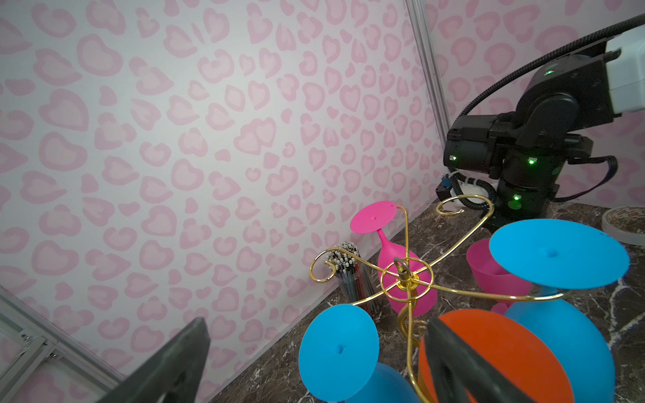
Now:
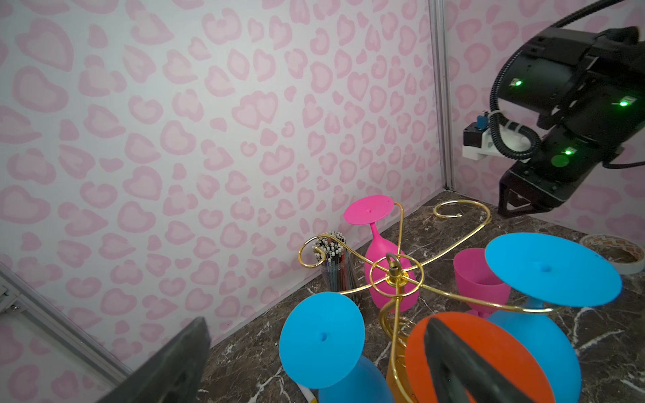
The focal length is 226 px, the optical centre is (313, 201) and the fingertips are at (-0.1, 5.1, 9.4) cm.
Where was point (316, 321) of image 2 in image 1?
[332, 335]
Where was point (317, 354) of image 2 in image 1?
[335, 366]
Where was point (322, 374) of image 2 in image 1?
[341, 386]
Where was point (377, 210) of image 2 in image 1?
[381, 216]
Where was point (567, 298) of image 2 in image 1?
[572, 281]
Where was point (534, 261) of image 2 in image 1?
[540, 247]
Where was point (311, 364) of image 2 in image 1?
[331, 377]
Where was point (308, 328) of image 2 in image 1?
[325, 342]
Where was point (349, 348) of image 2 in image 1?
[365, 357]
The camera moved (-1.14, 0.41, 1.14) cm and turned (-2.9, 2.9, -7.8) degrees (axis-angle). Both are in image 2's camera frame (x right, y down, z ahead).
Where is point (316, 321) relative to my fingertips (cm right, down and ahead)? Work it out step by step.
In image 1: (332, 335)
Lens distortion: small, but non-square pixels can throw off triangulation
Depth ≈ 20.4 cm
Right of the camera ≈ 0.3 cm
Down from the camera ≈ 10.2 cm
From the fingertips = (right, down, depth) - fingertips = (0.3, 10.2, 20.4) - (-0.1, 5.1, 9.4) = (0.4, 5.1, 11.0) cm
Is that point where the fingertips would close? no
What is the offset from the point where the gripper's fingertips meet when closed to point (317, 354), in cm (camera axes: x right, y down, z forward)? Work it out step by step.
In image 1: (335, 366)
Lens distortion: small, but non-square pixels can throw off triangulation
Depth ≈ 18.1 cm
Right of the camera ≈ 0.3 cm
Down from the camera ≈ 11.5 cm
From the fingertips = (right, down, depth) - fingertips = (0.3, 11.5, 18.1) - (-0.1, 5.1, 9.4) = (0.4, 6.4, 8.7) cm
Is that point where the fingertips would close? no
